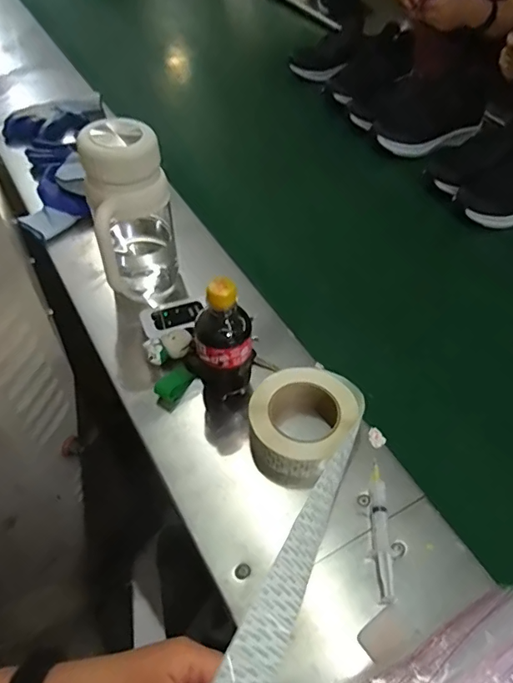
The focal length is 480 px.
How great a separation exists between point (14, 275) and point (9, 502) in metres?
0.38

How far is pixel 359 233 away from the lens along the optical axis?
2.933 feet

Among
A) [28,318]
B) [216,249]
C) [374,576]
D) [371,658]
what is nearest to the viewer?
[371,658]

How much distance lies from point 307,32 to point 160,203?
1337 mm

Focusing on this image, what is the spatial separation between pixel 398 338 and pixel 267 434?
1.528ft

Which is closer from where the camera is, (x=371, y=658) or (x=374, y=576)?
(x=371, y=658)

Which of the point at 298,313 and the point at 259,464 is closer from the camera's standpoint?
the point at 259,464

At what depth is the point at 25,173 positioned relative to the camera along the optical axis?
36.01 inches

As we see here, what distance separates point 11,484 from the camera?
0.72m

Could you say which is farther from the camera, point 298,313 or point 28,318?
point 298,313

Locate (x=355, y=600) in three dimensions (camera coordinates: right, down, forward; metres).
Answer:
(0.096, 0.250, 0.429)

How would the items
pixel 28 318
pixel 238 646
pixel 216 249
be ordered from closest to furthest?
pixel 238 646 → pixel 28 318 → pixel 216 249

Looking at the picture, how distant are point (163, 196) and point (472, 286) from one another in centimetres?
59.4

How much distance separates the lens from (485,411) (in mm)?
801

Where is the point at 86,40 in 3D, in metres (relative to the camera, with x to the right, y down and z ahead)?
(-0.434, -0.768, 1.350)

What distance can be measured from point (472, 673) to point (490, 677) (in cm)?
1.3

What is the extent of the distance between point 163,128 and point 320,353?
39.26 inches

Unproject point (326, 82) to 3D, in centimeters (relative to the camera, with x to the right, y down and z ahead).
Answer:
(17.1, -60.9, 119.6)

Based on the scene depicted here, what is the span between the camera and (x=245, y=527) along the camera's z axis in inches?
18.82

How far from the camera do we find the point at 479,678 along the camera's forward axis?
33.9 cm

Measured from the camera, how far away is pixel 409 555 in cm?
45.6

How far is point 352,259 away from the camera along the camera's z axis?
89.7 centimetres

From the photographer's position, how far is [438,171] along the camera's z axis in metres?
0.92
